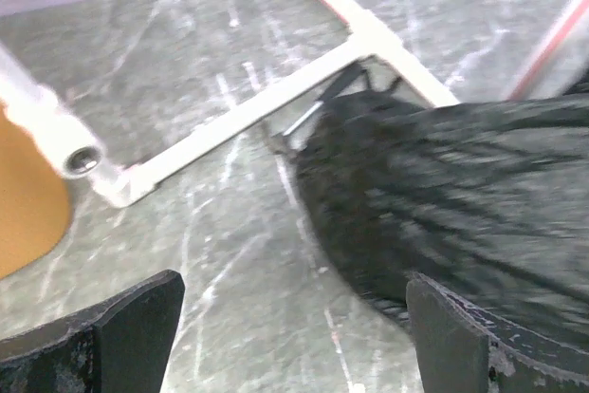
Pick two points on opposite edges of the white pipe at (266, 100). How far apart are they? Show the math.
Real size ≈ 31.6 cm
Endpoints: (135, 181), (360, 44)
Size in the image = √((360 − 135)² + (181 − 44)²) = 263 px
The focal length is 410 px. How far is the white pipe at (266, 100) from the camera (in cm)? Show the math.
Depth = focal length × real size ÷ size in the image = 410 × 31.6 ÷ 263 = 49.3 cm
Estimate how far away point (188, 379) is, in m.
0.395
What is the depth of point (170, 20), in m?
0.544
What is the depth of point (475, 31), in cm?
56.0
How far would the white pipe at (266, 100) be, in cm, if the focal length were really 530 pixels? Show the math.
Depth = focal length × real size ÷ size in the image = 530 × 31.6 ÷ 263 = 63.7 cm
